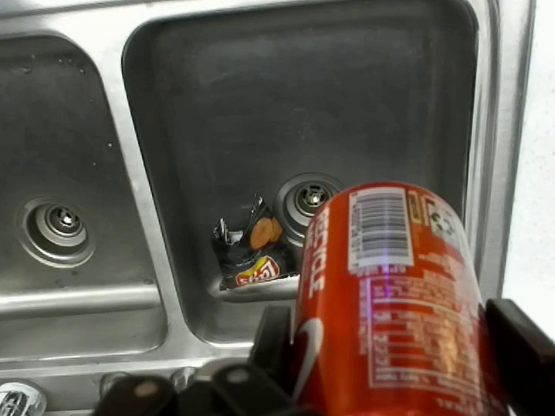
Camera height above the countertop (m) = 0.584
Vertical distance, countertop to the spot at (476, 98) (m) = 0.000
